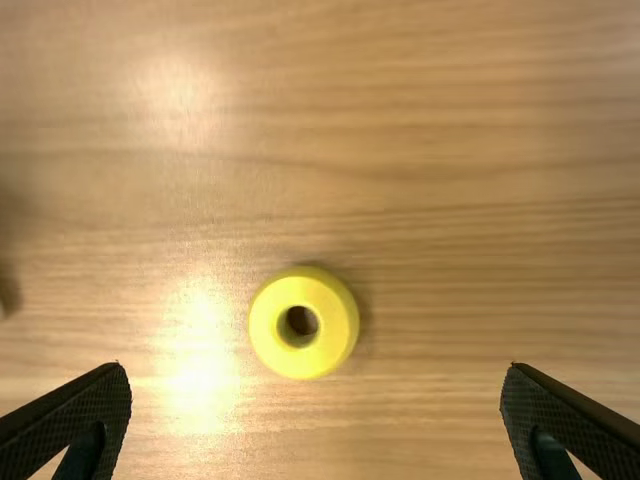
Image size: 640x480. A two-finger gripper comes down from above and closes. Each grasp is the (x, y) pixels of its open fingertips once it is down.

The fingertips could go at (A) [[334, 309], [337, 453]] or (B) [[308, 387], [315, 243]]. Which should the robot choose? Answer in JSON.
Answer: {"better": "B", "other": "finger_hits_object"}

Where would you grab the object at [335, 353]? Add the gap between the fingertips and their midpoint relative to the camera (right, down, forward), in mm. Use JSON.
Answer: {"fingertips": [[248, 270], [369, 362]], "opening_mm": 70, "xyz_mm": [-3, 34, 178]}

